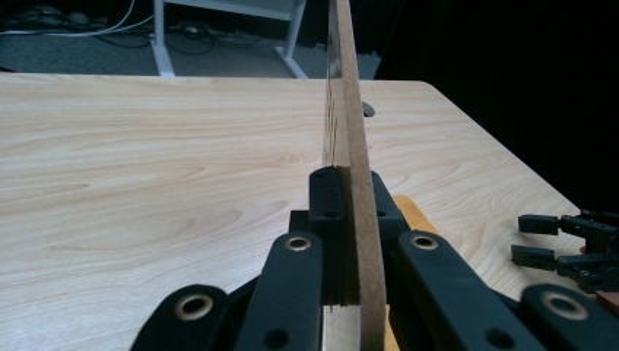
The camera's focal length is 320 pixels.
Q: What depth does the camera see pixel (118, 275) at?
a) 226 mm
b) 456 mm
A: a
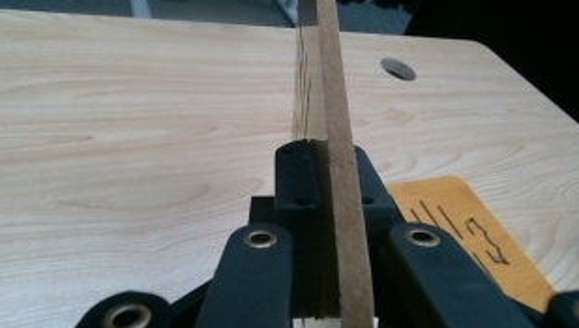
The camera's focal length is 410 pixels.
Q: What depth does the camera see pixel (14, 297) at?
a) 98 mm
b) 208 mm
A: b
